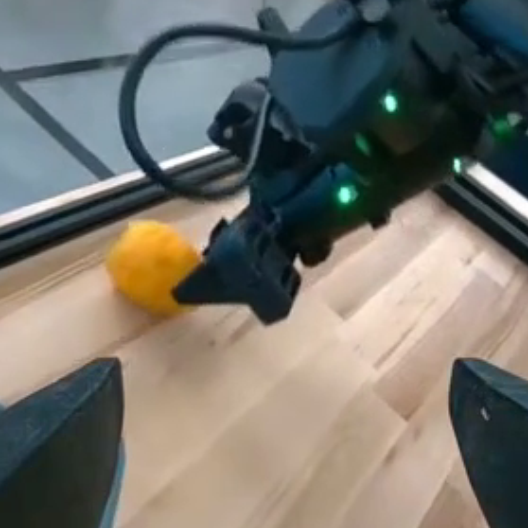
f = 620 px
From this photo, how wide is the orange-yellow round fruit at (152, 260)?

Just about 51 mm.

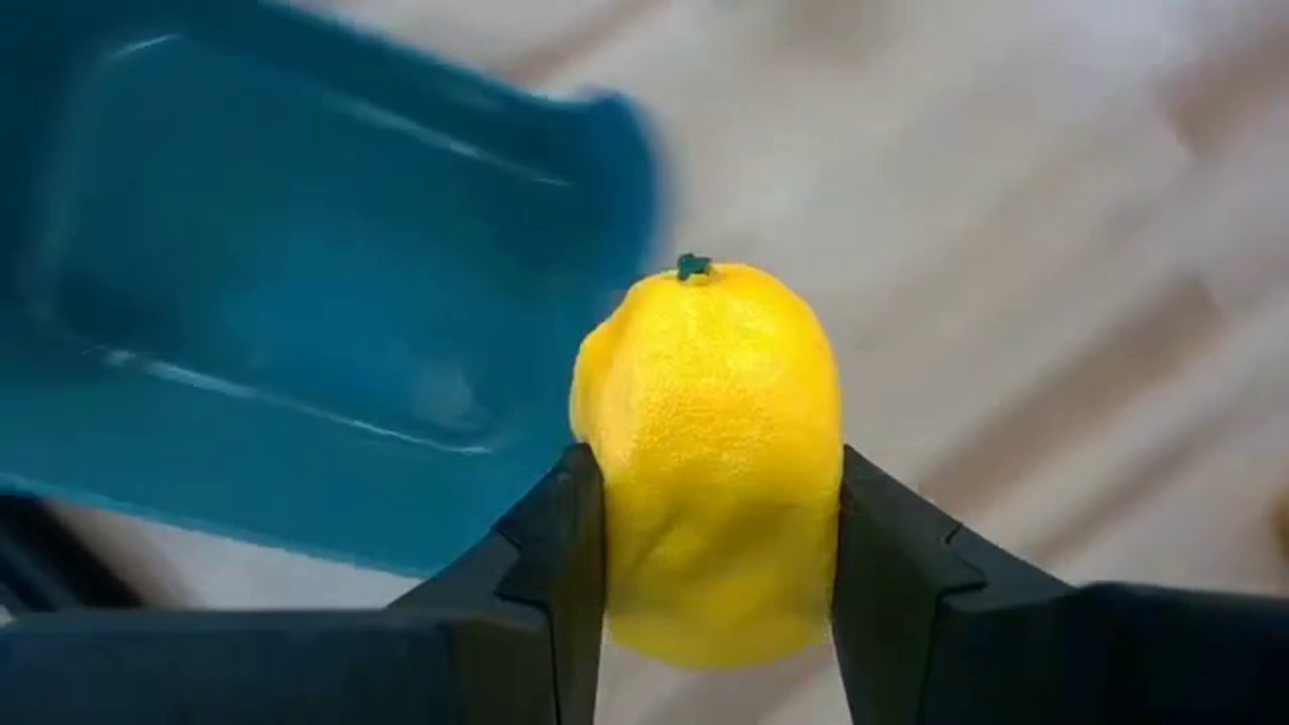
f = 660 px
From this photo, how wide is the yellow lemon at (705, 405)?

Just about 35 mm.

